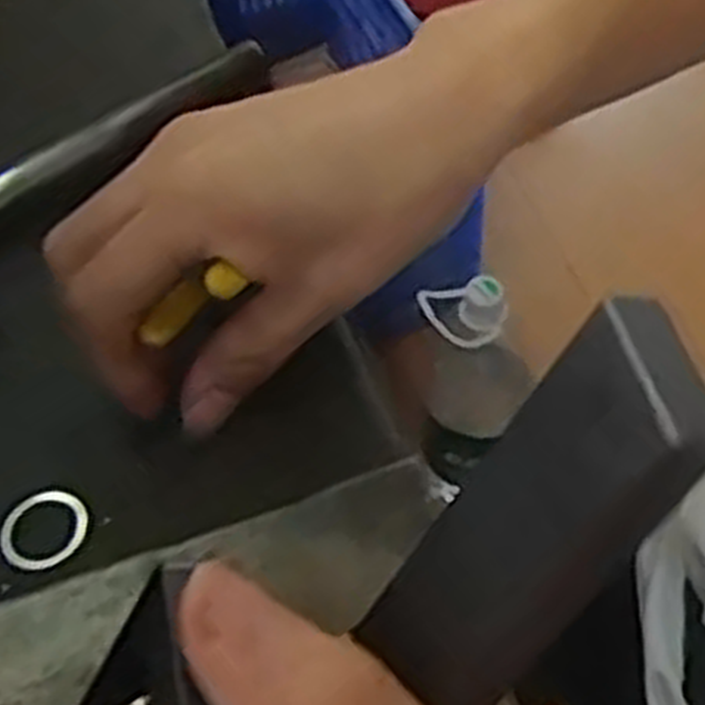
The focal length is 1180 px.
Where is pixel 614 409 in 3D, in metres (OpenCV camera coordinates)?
(0.039, 0.008, 0.173)

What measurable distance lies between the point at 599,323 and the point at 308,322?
0.202 m

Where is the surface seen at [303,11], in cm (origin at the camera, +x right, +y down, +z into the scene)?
(-6.1, -41.8, 141.9)

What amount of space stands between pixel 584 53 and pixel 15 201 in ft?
0.715

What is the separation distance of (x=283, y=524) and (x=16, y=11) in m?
0.296

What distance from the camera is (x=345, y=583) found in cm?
34.9

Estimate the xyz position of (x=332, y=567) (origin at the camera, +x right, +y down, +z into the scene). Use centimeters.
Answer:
(-0.4, 6.0, 35.1)

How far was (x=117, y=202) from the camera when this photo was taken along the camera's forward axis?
1.247 ft

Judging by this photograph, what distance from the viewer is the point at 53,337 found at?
16.63 inches

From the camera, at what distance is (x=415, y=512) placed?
35.4 cm

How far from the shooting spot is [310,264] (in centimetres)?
35.9

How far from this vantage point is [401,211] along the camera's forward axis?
0.360 metres

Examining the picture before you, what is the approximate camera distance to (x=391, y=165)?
355 mm

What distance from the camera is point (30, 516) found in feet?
1.283

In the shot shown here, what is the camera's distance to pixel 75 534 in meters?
0.386
